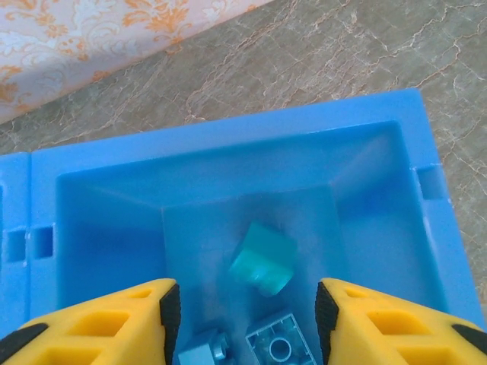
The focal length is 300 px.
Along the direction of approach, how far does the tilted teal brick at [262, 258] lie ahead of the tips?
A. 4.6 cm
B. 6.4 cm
B. 6.4 cm
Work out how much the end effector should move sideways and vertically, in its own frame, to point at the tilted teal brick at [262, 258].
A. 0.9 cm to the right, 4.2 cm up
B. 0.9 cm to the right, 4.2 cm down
B. 0.9 cm to the right, 4.2 cm down
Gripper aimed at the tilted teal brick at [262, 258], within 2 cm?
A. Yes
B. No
B. No
